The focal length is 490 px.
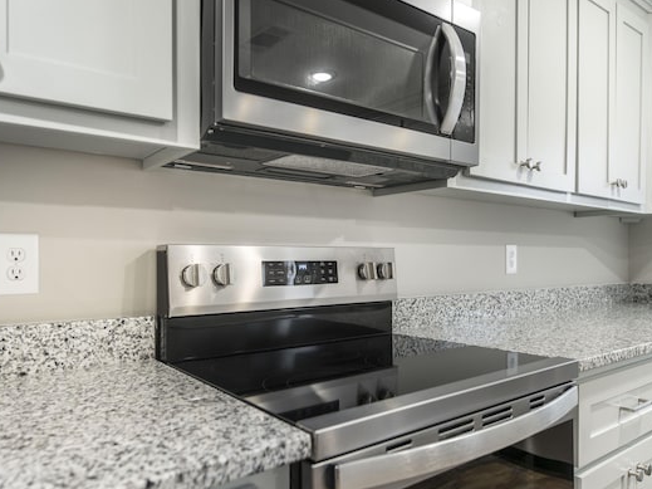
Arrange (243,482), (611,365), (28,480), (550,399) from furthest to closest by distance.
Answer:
(611,365) → (550,399) → (243,482) → (28,480)

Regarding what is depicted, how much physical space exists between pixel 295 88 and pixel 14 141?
0.53 m

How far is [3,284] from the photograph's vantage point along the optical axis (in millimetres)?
888

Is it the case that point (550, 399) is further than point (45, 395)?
Yes

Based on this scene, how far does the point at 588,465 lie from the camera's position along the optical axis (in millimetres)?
1097

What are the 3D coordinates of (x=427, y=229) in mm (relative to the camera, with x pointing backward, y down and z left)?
(-1611, -48, -330)

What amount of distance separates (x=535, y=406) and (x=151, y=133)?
33.7 inches

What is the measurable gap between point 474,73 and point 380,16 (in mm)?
324

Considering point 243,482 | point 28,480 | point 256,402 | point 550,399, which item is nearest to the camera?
point 28,480

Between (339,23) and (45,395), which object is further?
(339,23)

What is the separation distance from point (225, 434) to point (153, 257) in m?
0.57

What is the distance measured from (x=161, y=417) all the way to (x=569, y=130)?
60.6 inches

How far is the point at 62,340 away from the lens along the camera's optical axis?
2.99 ft

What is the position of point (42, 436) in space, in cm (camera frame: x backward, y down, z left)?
(-57, 23, 34)

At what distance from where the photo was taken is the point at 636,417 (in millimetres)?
1251

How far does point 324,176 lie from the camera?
4.15 feet

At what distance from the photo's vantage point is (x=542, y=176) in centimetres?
153

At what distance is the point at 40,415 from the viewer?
2.15ft

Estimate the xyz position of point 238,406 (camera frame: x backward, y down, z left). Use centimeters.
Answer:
(-71, 24, 13)

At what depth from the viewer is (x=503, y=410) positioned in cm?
87

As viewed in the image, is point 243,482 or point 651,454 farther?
point 651,454

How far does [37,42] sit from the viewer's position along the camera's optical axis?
27.2 inches

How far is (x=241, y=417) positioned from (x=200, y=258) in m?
0.46
